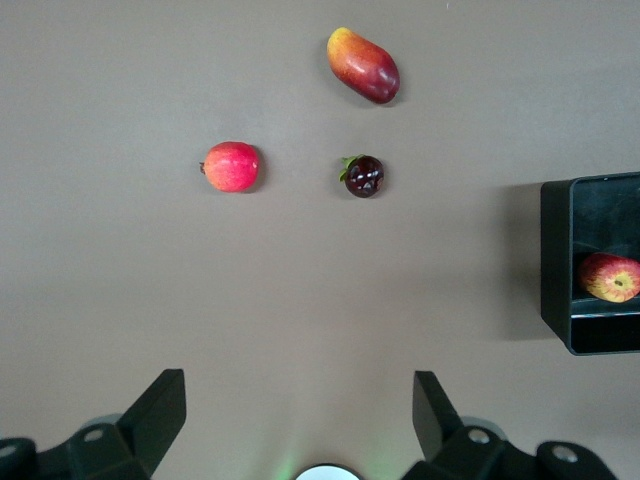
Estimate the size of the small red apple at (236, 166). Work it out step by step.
Real size ≈ 8.5 cm
Edges: (200, 166), (258, 166)
Size in pixels = 258 − 200 = 58 px
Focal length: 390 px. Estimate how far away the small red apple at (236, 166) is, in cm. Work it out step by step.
Distance = focal length × real size / size in pixels = 390 × 8.5 / 58 = 57.2 cm
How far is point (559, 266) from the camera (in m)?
0.53
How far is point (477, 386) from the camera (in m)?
0.65
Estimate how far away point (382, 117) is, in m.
0.58
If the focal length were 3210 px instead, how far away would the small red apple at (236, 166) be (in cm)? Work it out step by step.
Distance = focal length × real size / size in pixels = 3210 × 8.5 / 58 = 470.4 cm
